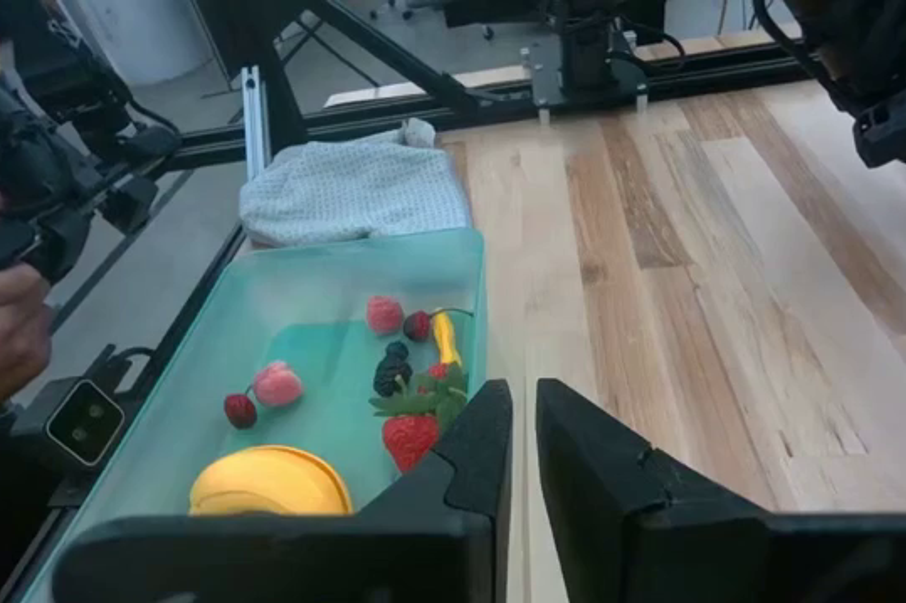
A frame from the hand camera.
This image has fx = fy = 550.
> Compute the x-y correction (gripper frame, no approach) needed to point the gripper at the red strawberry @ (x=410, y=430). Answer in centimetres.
The alignment correction needed for the red strawberry @ (x=410, y=430) in the gripper's own frame is 3.9 centimetres to the left and 9.0 centimetres down.
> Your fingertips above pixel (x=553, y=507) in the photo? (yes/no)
Yes.
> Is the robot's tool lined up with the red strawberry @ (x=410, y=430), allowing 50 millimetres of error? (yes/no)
No.
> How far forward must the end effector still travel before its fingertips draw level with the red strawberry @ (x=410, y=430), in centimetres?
Moving straight along its axis, the tool tip reaches the level of the red strawberry @ (x=410, y=430) after 12.3 centimetres.
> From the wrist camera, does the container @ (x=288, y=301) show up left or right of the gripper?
To reach the container @ (x=288, y=301), the hand has to go left.
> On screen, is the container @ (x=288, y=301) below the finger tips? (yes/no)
No.
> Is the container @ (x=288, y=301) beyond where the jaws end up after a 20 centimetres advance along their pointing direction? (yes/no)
Yes.
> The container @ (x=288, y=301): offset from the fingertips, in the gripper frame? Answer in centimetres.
Measured from the fingertips in gripper coordinates, the container @ (x=288, y=301) lies 15.2 centimetres to the left, 9.0 centimetres down and 29.8 centimetres forward.
